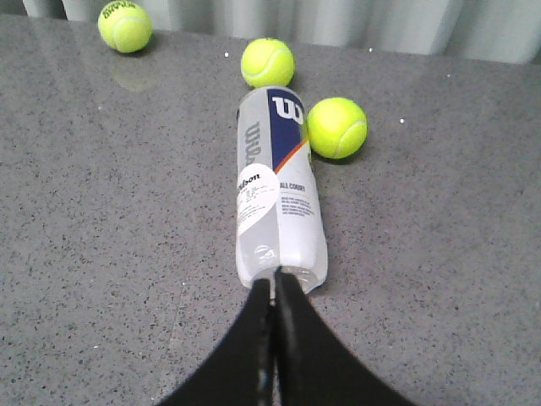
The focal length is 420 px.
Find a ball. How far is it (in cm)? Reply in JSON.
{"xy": [124, 24], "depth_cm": 53.6}
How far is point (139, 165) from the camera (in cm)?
44.4
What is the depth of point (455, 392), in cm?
31.4
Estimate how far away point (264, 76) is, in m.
0.502
